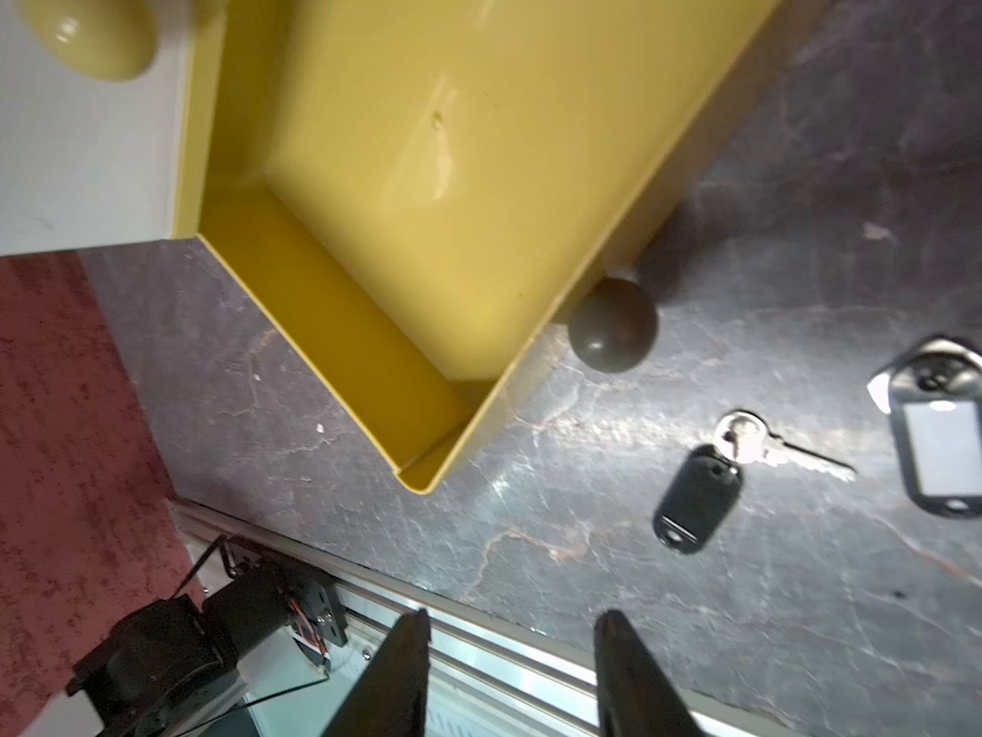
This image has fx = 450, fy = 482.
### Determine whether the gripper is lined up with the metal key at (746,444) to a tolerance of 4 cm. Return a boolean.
False

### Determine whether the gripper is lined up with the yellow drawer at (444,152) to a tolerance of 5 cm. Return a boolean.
False

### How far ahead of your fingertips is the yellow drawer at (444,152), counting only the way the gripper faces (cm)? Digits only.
15.0

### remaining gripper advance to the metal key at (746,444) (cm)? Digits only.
7.5

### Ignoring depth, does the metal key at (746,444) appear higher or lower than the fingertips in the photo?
Higher

